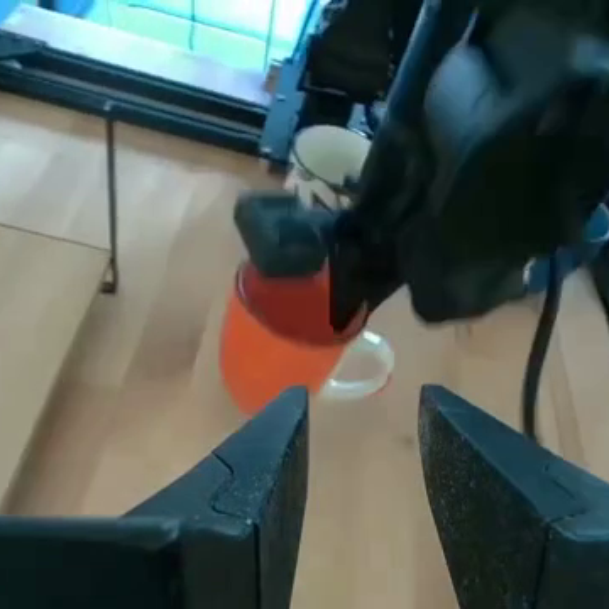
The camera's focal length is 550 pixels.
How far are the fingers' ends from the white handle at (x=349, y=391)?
0.345 metres.
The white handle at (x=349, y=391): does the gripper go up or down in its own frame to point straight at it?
Down.
